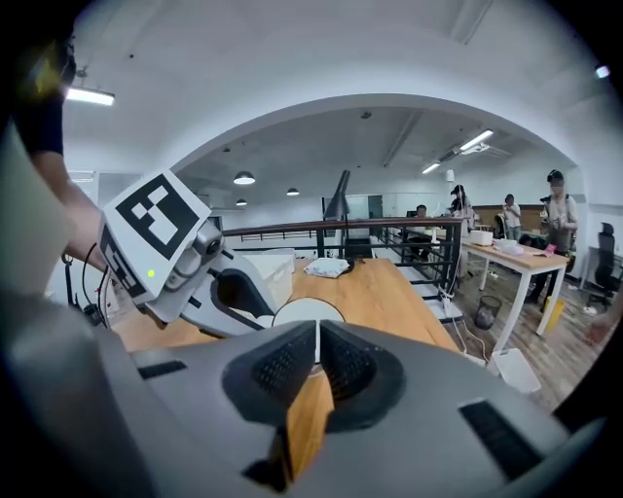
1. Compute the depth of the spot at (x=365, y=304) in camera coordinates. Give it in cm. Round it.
42
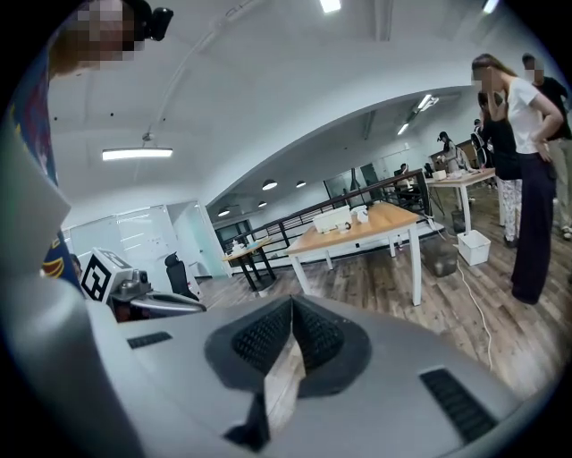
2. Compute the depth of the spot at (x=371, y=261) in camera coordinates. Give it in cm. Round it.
172
